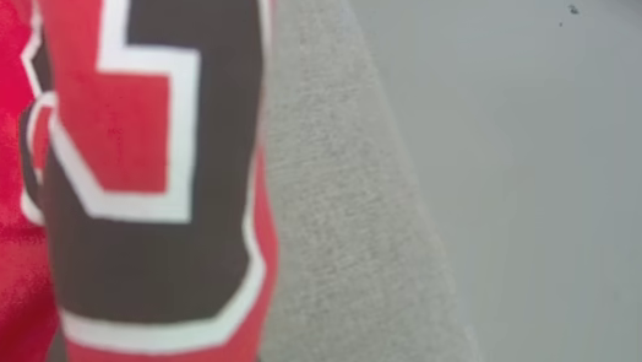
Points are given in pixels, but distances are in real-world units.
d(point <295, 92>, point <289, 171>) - 31 mm
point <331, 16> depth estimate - 248 mm
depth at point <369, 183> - 229 mm
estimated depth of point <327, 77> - 237 mm
